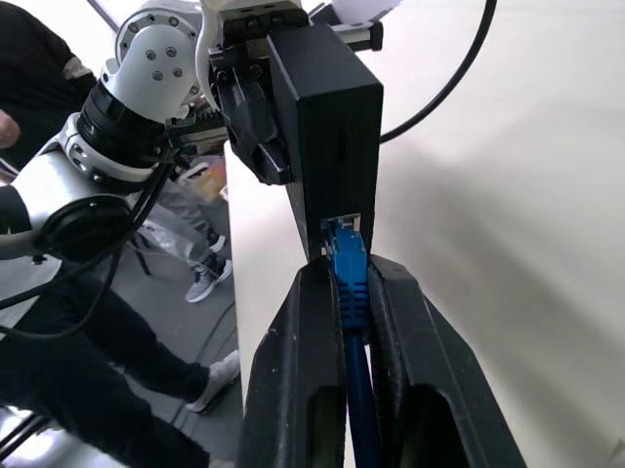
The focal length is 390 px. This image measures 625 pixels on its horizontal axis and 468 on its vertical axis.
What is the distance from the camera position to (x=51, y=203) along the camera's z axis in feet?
0.795

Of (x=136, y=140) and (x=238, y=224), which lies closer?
(x=136, y=140)

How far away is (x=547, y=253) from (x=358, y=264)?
0.498ft

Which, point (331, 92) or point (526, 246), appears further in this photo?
point (526, 246)

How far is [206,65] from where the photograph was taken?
14.8cm

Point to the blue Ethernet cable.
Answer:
(350,283)

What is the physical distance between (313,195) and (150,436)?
3.137ft

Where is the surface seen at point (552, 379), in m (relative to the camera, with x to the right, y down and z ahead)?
(0.101, 0.060, 0.158)

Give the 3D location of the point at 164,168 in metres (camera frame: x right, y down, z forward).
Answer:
(-0.102, -0.047, 0.274)

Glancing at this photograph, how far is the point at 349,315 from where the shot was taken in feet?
0.264

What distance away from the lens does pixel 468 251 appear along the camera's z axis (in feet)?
0.721

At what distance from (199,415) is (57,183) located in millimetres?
996

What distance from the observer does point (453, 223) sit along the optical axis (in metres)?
0.238

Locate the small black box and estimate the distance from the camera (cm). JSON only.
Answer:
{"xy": [326, 116], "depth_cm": 8.4}

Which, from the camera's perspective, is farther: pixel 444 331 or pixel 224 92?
pixel 224 92

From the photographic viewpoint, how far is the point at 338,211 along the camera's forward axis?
0.322 ft

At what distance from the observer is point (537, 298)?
0.182 metres

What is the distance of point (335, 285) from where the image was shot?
0.256ft

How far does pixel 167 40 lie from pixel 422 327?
0.216m
